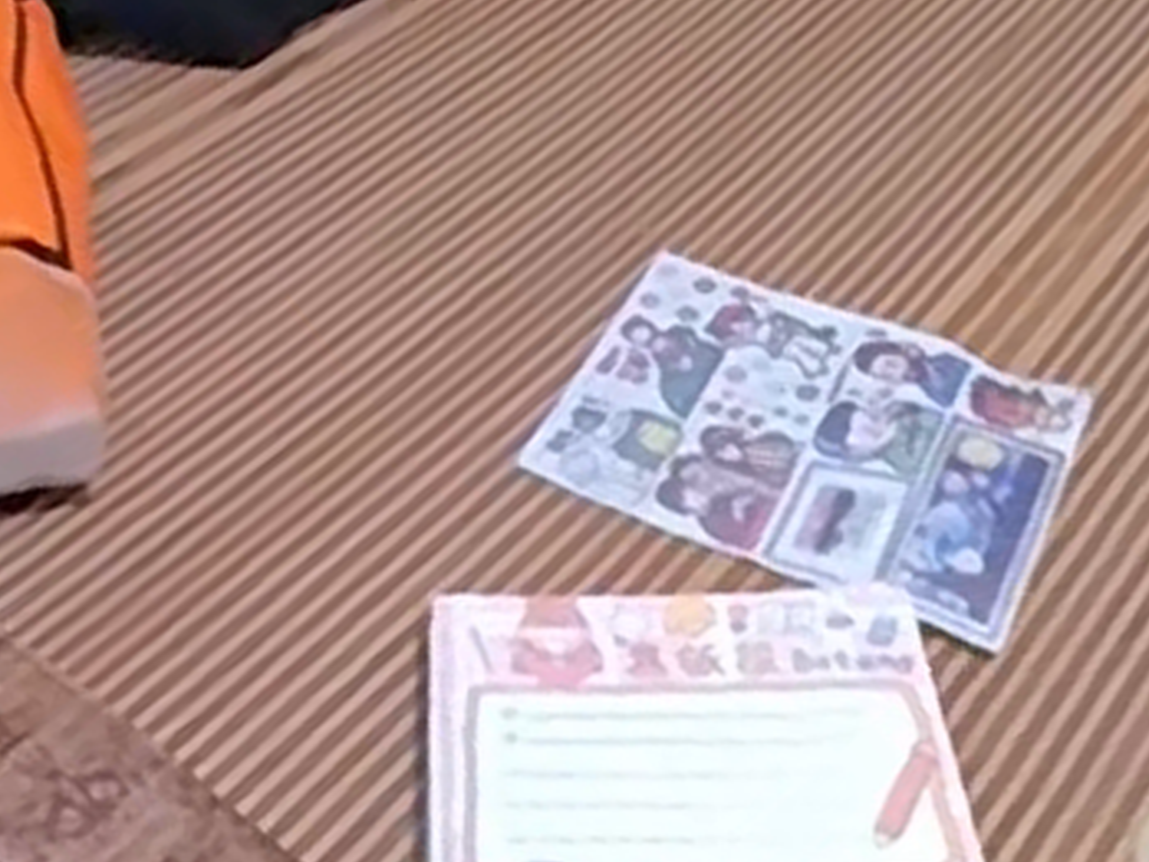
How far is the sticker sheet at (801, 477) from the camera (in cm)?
51.9
